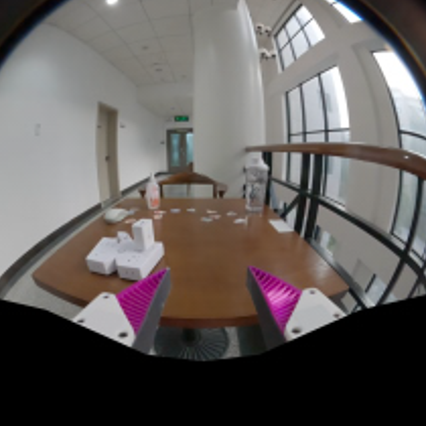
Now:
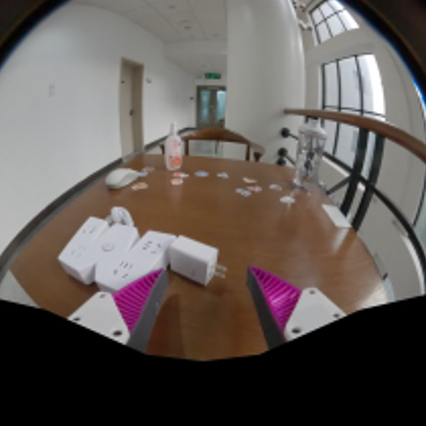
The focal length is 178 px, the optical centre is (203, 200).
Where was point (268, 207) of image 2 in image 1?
[224, 227]
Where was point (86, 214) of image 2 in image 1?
[97, 237]
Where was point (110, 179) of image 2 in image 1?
[108, 215]
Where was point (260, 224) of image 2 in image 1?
[218, 236]
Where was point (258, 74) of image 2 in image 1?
[221, 117]
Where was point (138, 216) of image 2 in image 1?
hidden
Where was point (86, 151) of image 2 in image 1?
[68, 195]
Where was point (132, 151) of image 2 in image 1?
[109, 197]
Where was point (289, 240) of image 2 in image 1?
[237, 243]
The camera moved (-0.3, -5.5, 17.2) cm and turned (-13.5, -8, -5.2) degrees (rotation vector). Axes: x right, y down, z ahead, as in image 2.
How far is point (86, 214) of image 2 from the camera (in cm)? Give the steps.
In image 1: (97, 237)
Lens distortion: too large to triangulate
Depth ≈ 33.4 cm
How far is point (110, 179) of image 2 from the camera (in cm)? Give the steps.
In image 1: (108, 215)
Lens distortion: too large to triangulate
Depth ≈ 43.3 cm
